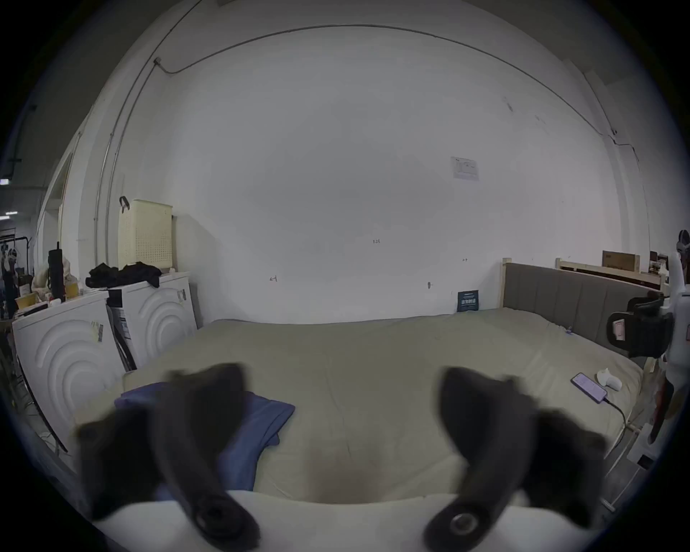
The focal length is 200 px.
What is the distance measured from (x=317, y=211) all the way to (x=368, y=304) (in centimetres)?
64.5

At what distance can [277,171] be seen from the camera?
113.3 cm

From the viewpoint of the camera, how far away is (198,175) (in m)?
1.116

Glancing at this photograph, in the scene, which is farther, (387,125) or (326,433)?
(387,125)

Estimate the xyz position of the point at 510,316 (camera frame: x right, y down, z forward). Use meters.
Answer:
(0.964, 0.233, 0.923)

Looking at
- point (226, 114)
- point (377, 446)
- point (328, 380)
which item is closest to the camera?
point (377, 446)

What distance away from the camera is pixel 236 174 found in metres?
1.128

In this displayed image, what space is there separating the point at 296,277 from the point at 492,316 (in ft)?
4.000

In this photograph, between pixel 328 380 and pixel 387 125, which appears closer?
pixel 328 380

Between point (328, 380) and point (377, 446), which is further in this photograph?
point (328, 380)

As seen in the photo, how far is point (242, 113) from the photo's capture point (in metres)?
1.055

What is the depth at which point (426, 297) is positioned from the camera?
4.062 ft

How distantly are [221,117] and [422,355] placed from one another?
1.989 m

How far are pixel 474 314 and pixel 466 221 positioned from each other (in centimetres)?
61.4

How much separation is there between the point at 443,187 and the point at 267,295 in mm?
1334

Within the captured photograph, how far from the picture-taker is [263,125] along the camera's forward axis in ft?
3.547

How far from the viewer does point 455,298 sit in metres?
1.243

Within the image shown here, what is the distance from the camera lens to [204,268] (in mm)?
1211

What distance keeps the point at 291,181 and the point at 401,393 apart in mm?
1227

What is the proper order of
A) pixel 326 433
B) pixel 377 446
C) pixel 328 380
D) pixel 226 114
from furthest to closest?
pixel 226 114 → pixel 328 380 → pixel 326 433 → pixel 377 446

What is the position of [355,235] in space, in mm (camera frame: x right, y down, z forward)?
(61, -245, 1190)

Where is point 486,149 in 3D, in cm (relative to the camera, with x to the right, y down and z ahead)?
(107.2, -97.1, 110.4)

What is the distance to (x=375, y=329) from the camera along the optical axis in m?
1.029
